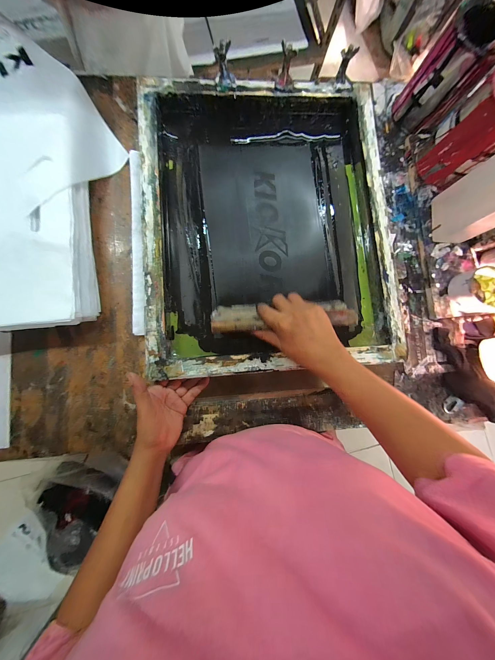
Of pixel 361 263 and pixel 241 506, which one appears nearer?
pixel 241 506

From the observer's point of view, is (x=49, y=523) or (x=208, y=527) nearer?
(x=208, y=527)

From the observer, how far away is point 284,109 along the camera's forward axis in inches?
17.83

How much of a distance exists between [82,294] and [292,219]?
41.4 centimetres

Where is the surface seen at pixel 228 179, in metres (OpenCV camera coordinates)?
(-0.039, -0.306, 0.448)

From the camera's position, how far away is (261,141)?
46.3 centimetres

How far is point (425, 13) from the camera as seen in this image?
119.2cm

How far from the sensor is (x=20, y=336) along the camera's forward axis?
395mm

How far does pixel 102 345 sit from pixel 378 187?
1.988ft

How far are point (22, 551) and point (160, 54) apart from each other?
201.9 centimetres

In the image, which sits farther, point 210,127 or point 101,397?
point 210,127

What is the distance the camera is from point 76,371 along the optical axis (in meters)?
0.405

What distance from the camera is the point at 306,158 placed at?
466 millimetres

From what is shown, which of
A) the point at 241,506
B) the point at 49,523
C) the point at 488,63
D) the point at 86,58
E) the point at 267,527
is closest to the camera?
the point at 267,527

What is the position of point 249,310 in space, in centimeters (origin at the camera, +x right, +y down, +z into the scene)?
(0.2, -3.7, 39.6)

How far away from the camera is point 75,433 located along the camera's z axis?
40.1 cm

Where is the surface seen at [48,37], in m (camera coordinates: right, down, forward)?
(-0.396, -0.582, 0.429)

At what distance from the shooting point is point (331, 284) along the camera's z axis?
452mm

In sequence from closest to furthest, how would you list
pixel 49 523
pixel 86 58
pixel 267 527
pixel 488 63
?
1. pixel 267 527
2. pixel 488 63
3. pixel 86 58
4. pixel 49 523

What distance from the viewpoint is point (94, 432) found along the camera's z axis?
40.3 centimetres

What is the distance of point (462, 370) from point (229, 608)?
56.5 centimetres

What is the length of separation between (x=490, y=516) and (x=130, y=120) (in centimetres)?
79.6

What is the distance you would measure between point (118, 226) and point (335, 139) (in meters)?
0.492
